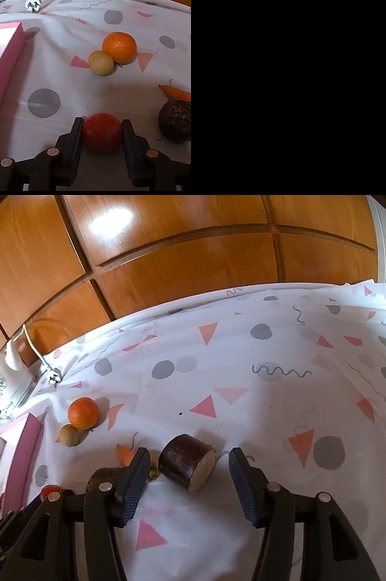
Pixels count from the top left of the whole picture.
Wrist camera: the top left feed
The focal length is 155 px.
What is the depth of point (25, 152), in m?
0.10
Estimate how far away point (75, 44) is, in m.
0.19
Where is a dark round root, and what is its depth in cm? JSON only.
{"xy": [180, 123], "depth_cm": 11.2}
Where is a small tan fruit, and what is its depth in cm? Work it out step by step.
Position in the image: (101, 62)
Endpoints: (88, 56), (113, 70)
Span in pixels = sqrt((113 - 88)**2 + (70 - 56)**2) = 29 px
Actual span ~ 2.9 cm
Distance = focal length * actual span / span in pixels = 155 * 2.9 / 29 = 15.5 cm
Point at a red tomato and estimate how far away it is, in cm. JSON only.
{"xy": [102, 132], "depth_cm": 10.0}
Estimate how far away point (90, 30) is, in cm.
21.8
